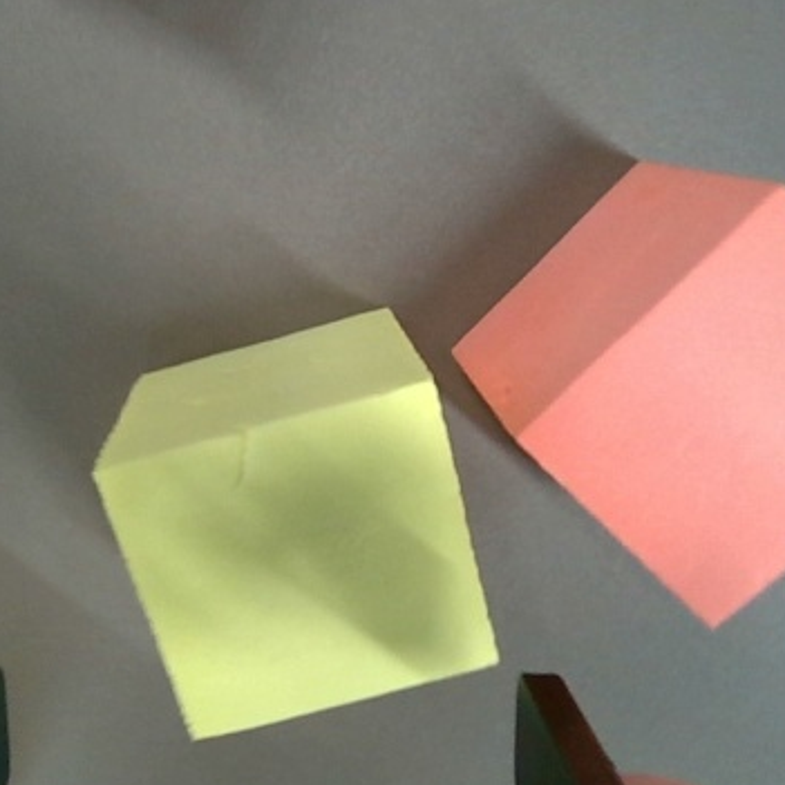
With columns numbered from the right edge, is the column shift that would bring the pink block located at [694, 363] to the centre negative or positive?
positive

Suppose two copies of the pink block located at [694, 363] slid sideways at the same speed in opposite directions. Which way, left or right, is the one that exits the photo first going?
right

